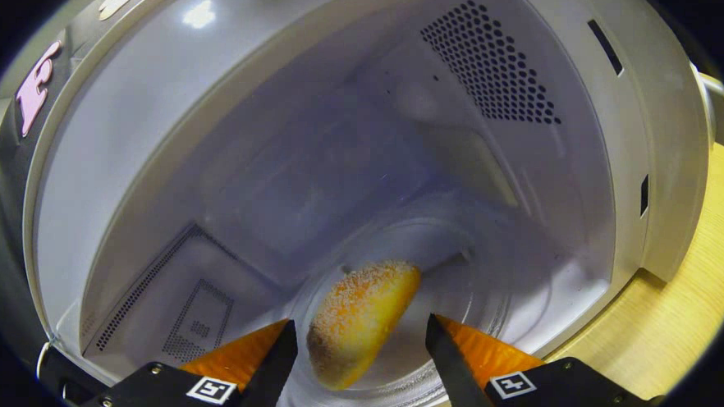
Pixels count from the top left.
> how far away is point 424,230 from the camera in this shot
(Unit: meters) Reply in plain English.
Approximately 0.267 metres.
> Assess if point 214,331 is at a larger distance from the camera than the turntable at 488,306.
Yes
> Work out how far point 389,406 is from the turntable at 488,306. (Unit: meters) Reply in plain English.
It comes to 0.106 metres.
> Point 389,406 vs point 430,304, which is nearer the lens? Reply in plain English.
I'd say point 389,406.
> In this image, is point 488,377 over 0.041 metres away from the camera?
Yes
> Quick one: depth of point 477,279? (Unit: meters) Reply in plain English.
0.183 metres from the camera.
